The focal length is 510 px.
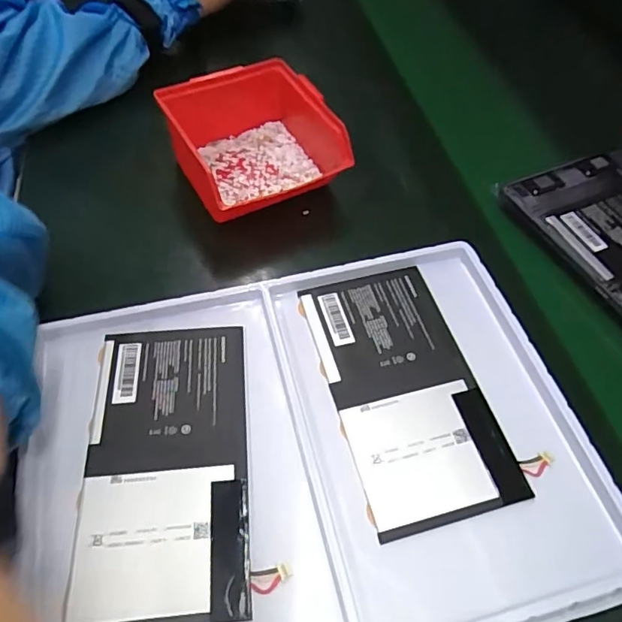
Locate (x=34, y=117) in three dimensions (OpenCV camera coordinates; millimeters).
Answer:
(-258, -180, 477)

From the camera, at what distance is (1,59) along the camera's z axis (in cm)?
44.2

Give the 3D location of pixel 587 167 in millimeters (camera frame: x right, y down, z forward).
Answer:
(262, -136, 484)

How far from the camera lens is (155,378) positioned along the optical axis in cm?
32.8

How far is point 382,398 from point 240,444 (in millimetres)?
92

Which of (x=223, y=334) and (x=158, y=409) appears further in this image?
(x=223, y=334)

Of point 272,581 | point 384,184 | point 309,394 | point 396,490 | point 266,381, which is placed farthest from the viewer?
point 384,184

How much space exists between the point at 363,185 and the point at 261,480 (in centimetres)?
28.5

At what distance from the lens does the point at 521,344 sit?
341mm

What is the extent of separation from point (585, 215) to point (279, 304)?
0.917ft

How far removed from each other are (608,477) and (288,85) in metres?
0.389

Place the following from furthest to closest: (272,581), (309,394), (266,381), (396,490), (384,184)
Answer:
1. (384,184)
2. (266,381)
3. (309,394)
4. (396,490)
5. (272,581)

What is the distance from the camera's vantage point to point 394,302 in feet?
1.204

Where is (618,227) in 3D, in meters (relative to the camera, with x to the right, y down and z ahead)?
(0.261, -0.071, 0.435)

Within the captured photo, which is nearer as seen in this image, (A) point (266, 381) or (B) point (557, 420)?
(B) point (557, 420)

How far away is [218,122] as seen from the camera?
18.98 inches

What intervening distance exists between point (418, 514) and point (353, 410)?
6.9 centimetres

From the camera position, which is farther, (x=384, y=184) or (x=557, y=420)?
(x=384, y=184)

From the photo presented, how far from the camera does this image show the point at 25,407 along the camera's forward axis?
0.273 meters

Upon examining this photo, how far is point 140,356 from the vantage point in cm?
33.8

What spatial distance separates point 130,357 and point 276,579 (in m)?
0.165

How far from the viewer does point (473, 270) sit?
383 mm

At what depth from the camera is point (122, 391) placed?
1.053 feet
